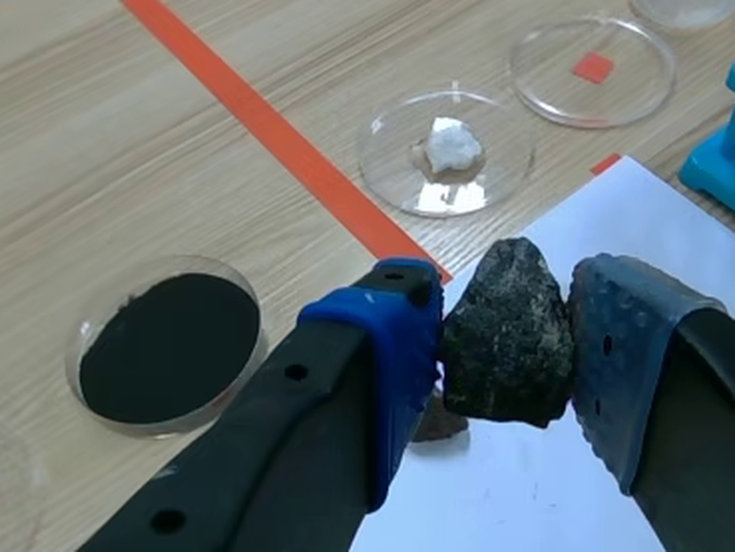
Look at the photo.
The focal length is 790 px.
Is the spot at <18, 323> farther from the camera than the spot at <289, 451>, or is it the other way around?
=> The spot at <18, 323>
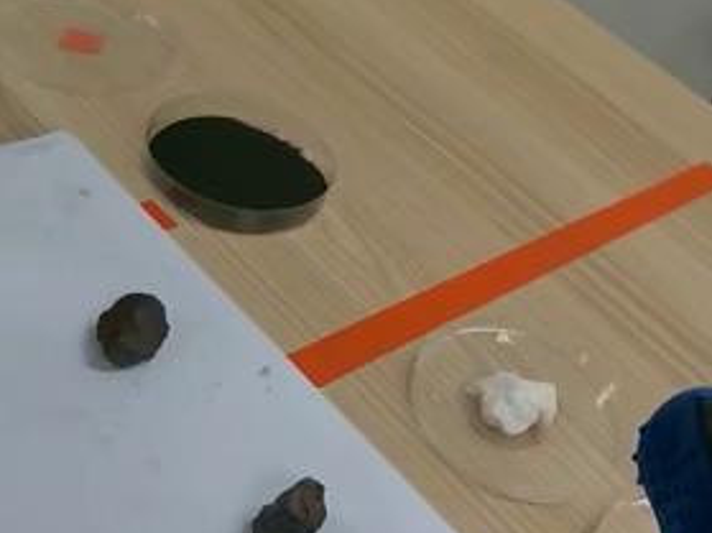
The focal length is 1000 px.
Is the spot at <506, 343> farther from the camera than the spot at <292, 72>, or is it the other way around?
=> The spot at <292, 72>
